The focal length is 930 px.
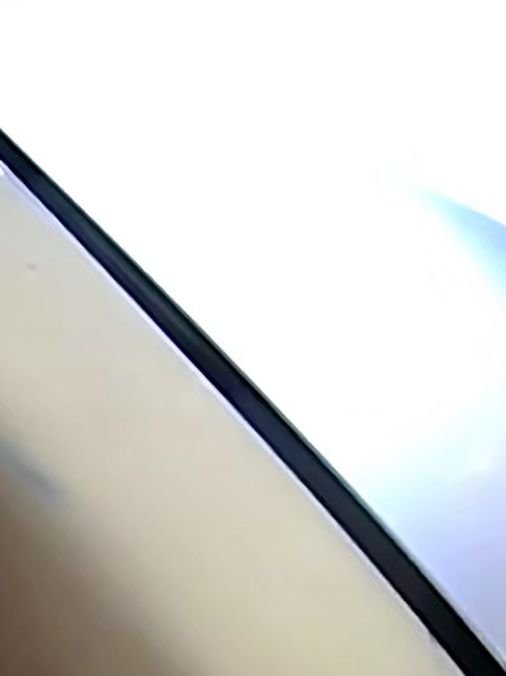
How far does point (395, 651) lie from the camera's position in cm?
22.3

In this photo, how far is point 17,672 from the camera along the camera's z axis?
0.23m

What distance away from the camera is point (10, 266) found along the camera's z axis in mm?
256

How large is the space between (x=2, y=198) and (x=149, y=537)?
113 millimetres

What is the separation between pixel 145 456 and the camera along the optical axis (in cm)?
23.2

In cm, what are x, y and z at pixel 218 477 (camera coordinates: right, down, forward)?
(-0.9, 3.4, 23.4)

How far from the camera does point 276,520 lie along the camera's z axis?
0.23 metres

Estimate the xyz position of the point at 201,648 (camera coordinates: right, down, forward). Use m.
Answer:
(-0.012, 0.071, 0.217)

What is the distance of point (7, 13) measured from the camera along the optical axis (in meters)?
0.36

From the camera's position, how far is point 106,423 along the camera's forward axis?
235mm

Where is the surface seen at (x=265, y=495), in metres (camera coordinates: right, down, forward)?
(0.003, 0.039, 0.235)

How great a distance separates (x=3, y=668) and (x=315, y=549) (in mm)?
84

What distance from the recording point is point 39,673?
232mm

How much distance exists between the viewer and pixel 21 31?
382 mm
